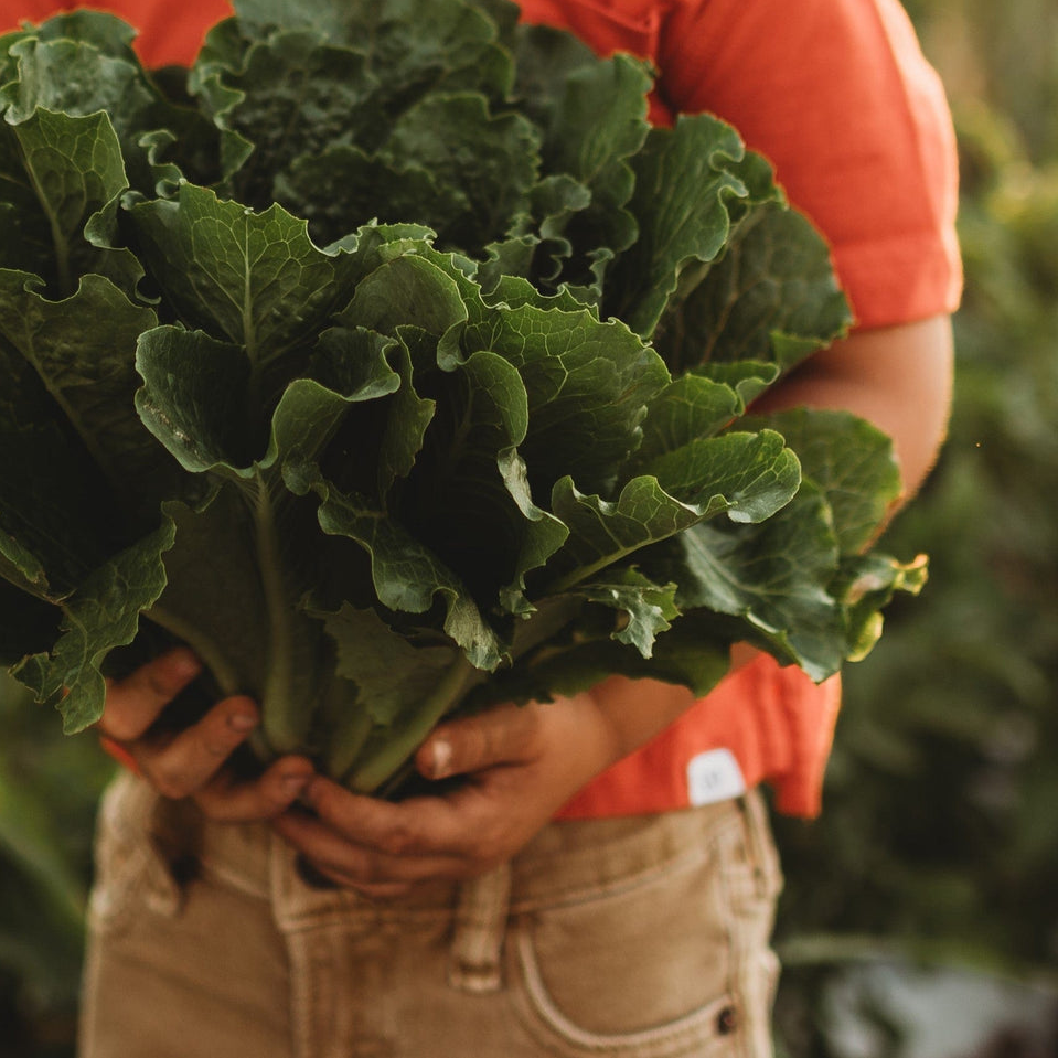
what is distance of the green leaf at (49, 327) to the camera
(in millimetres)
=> 558
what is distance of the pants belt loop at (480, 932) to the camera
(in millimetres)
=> 692
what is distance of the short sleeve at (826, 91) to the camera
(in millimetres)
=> 672
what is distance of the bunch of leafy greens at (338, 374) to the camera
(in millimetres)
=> 558
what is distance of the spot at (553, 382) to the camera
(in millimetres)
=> 550
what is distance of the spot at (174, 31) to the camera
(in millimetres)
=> 717
